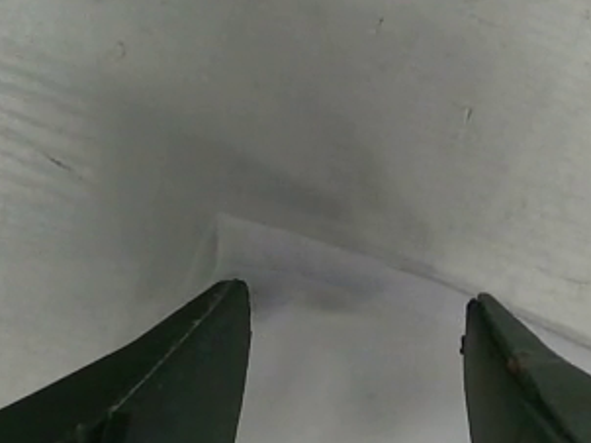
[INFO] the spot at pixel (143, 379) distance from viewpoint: 9.8 centimetres
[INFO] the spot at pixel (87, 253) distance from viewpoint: 15.9 centimetres
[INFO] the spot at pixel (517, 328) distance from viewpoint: 11.5 centimetres
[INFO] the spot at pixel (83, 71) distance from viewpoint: 14.3 centimetres
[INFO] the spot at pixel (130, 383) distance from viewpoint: 9.7 centimetres
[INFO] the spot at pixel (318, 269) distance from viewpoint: 16.8 centimetres
